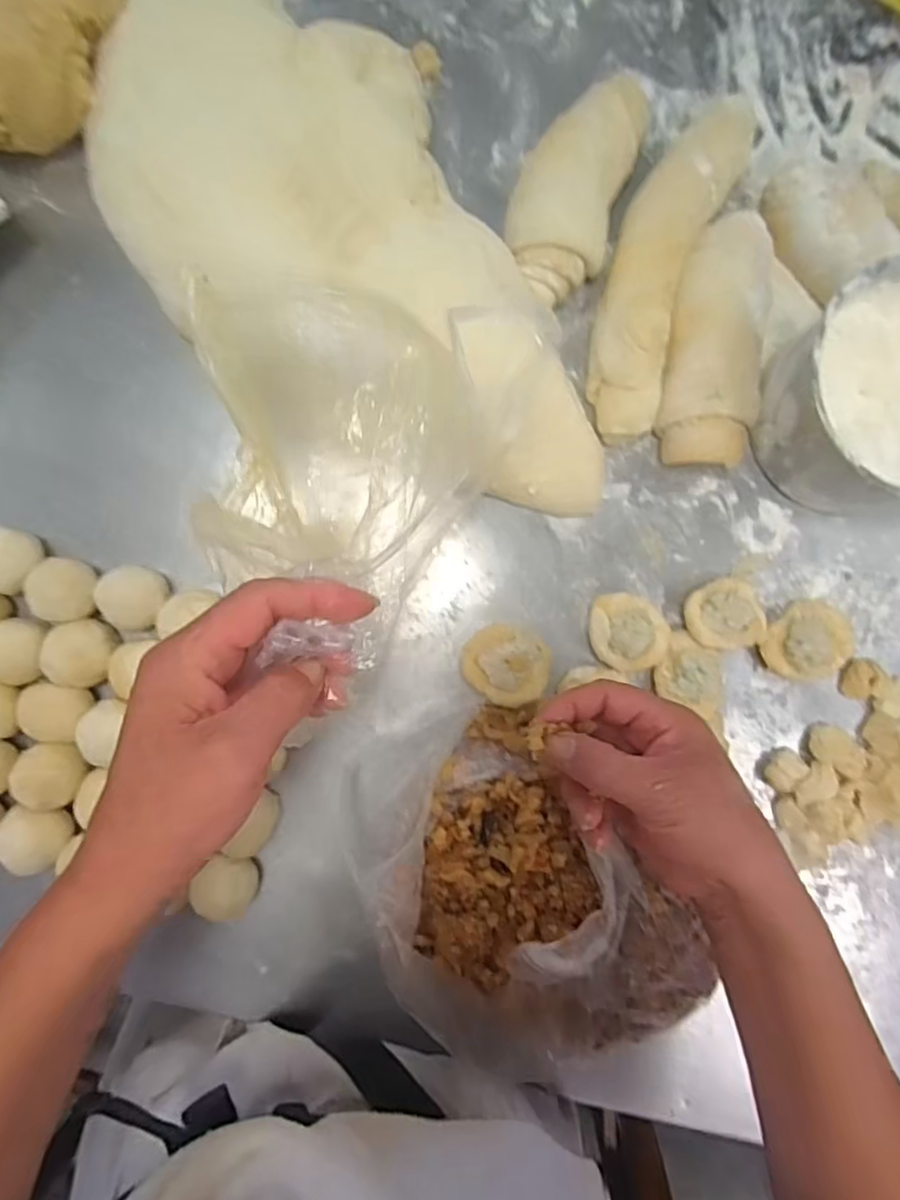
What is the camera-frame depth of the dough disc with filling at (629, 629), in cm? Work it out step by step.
Opposite edges: (587, 632), (670, 632)
Actual size across the line of sight ≈ 5.9 cm
Size in pixels = 670 - 587 = 83 px
Focal length ≈ 620 px
Distance from the camera = focal length × actual size / size in pixels = 620 × 5.9 / 83 = 44.1 cm
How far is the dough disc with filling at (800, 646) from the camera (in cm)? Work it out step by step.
Opposite edges: (758, 643), (854, 643)
Actual size across the line of sight ≈ 7.0 cm
Size in pixels = 854 - 758 = 96 px
Distance from the camera = focal length × actual size / size in pixels = 620 × 7.0 / 96 = 45.2 cm
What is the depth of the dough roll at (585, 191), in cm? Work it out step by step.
Opposite edges: (623, 73), (548, 308)
Actual size across the line of sight ≈ 17.6 cm
Size in pixels = √((623 - 548)² + (308 - 73)²) = 247 px
Distance from the camera = focal length × actual size / size in pixels = 620 × 17.6 / 247 = 44.2 cm
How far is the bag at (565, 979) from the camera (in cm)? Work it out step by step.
Opposite edges: (370, 751), (658, 1033)
Actual size across the line of sight ≈ 25.6 cm
Size in pixels = √((658 - 370)² + (1033 - 751)²) = 403 px
Distance from the camera = focal length × actual size / size in pixels = 620 × 25.6 / 403 = 39.4 cm
